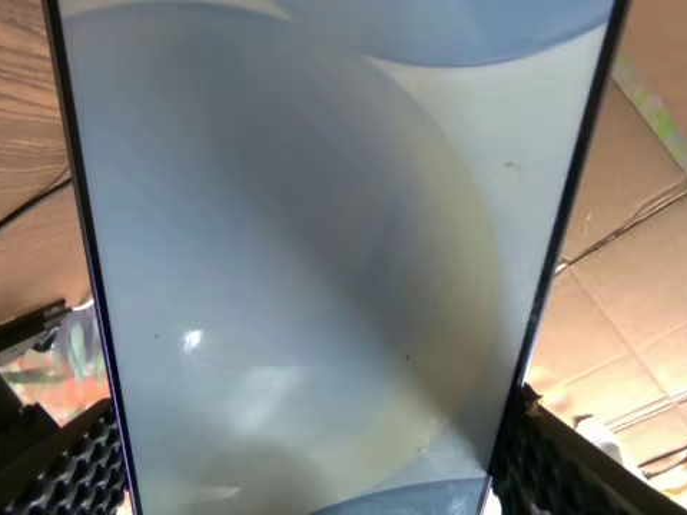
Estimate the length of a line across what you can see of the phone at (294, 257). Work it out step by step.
Actual size ≈ 7.5 cm
Edges: (89, 257), (557, 257)
Size in pixels = 557 − 89 = 468 px
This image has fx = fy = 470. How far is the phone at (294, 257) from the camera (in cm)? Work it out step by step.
Depth = focal length × actual size ÷ size in pixels = 470 × 7.5 ÷ 468 = 7.5 cm
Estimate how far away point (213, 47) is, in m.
0.06
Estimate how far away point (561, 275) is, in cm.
79.4
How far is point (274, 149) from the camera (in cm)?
6.9
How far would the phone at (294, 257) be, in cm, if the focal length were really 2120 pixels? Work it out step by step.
Depth = focal length × actual size ÷ size in pixels = 2120 × 7.5 ÷ 468 = 34.0 cm
